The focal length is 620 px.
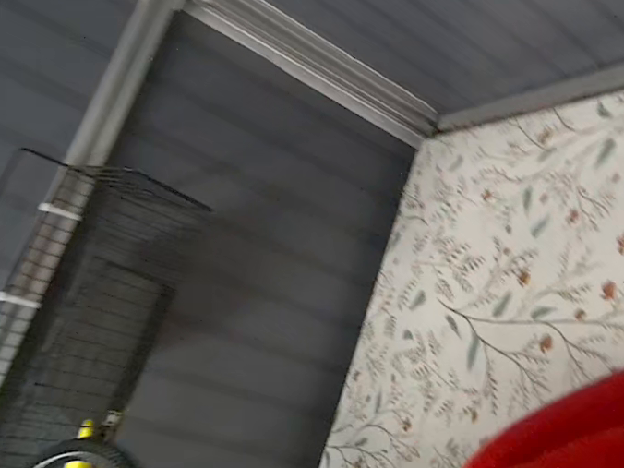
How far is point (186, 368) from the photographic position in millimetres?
774

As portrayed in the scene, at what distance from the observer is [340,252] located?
85.4 centimetres

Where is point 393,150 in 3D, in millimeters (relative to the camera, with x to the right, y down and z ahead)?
(124, -115, 889)

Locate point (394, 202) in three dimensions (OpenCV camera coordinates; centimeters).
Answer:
(12.5, -4.4, 89.1)

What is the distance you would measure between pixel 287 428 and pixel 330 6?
0.490 metres

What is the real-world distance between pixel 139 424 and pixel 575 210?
522 millimetres

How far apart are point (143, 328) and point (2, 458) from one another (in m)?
0.207

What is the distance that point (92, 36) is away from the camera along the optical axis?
2.425 ft

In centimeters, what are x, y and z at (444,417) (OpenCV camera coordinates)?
(13.6, 17.1, 61.4)

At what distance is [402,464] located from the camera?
2.118ft

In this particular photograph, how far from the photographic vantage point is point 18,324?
69.6cm

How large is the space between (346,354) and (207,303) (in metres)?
0.198

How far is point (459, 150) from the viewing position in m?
0.758

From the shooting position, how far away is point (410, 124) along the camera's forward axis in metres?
0.873

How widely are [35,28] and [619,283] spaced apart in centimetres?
63.1

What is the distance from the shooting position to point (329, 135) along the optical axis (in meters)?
0.850

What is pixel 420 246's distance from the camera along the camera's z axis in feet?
2.507
